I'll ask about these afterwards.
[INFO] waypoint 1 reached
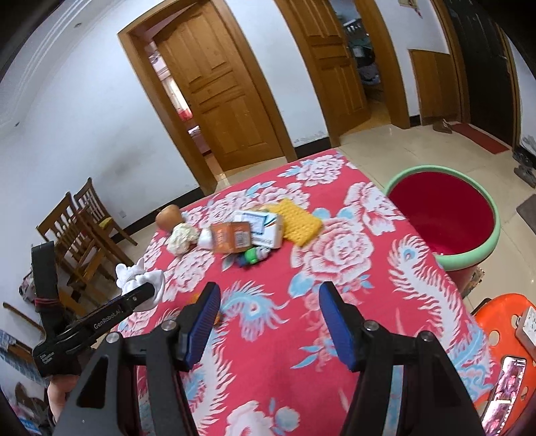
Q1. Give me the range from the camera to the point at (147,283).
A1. 21.2 cm.

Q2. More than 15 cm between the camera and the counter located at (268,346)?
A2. Yes.

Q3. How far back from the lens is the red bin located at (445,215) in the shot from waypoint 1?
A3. 34.3 cm.

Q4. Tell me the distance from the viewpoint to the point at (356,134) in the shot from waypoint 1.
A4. 183.0 cm.

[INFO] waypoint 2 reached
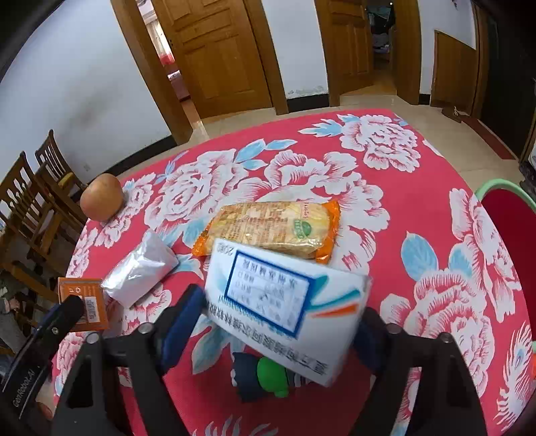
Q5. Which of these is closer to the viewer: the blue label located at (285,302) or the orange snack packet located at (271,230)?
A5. The blue label.

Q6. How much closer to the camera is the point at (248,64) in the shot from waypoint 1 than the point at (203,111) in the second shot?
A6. 46.4 cm.

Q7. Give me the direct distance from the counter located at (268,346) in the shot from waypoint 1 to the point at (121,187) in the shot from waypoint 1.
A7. 236.4 cm.

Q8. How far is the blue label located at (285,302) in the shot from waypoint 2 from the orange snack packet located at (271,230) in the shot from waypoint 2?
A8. 5.9 cm.

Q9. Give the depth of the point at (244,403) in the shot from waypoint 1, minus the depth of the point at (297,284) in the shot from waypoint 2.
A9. 7.2 cm.

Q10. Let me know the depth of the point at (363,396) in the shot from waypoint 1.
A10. 4.2 cm.

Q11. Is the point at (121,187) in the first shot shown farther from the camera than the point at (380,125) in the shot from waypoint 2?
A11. Yes.

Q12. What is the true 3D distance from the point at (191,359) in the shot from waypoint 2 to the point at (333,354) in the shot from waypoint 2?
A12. 9.8 cm.

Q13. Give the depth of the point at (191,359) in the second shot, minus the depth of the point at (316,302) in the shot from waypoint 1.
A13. -10.4 cm.

